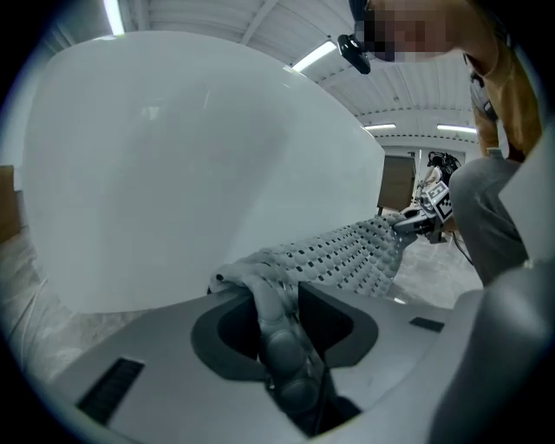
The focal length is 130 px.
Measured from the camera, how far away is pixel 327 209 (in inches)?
16.60

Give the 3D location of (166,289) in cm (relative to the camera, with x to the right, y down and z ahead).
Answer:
(-22.9, 14.1, 19.8)

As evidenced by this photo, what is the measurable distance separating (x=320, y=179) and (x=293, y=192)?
0.352 ft

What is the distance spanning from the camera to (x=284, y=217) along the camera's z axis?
33.1cm

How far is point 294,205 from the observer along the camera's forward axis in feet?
1.11

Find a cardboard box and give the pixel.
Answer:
[6,228]

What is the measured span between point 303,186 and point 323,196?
0.10 metres

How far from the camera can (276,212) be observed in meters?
0.31

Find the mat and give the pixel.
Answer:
(347, 256)

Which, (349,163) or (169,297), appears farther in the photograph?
(349,163)

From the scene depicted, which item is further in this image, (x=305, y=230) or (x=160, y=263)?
(x=305, y=230)

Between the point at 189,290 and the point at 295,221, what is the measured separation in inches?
11.97

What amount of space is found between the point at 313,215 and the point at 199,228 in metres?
0.31

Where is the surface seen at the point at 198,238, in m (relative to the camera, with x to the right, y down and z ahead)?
(-0.155, 0.036, 0.224)

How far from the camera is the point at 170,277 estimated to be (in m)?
0.20

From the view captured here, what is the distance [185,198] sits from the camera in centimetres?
19.8

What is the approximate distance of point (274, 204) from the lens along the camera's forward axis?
1.000 ft

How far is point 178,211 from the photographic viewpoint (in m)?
0.20
